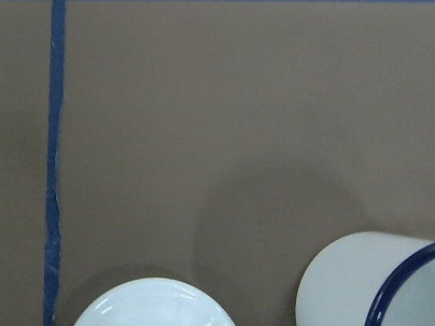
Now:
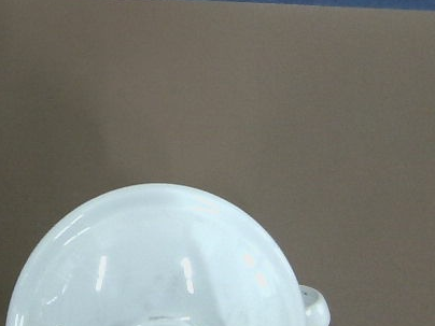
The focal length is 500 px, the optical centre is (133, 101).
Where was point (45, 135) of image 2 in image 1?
[237, 135]
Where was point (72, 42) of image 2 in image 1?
[254, 45]
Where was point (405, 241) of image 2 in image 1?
out of view
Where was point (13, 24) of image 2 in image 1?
[197, 30]
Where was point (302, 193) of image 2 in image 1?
out of view
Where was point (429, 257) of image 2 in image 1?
out of view
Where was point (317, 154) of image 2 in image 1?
out of view
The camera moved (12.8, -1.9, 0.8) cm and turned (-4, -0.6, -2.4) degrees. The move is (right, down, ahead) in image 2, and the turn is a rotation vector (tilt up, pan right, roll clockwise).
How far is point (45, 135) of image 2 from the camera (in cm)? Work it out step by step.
Match in image 1: (237, 135)
Lens distortion: small
Corrected for the turn = (237, 135) rotated by (4, 0.6, 2.4) degrees = (241, 105)
Disparity in x = 241 - 45 = 196 px
Pixels from centre = 241 - 133 = 108 px
Depth = (focal length * move right - pixels from centre * move ahead) / disparity = (500 * 12.8 - 108 * 0.8) / 196 = (6400 - 86.4) / 196 = 6313.6 / 196 = 32.2 cm
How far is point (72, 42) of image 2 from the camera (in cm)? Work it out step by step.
Match in image 1: (254, 45)
Lens distortion: small
Corrected for the turn = (254, 45) rotated by (4, 0.6, 2.4) degrees = (264, 14)
Disparity in x = 264 - 72 = 192 px
Pixels from centre = 264 - 133 = 131 px
Depth = (focal length * move right - pixels from centre * move ahead) / disparity = (500 * 12.8 - 131 * 0.8) / 192 = (6400 - 104.8) / 192 = 6295.2 / 192 = 32.8 cm
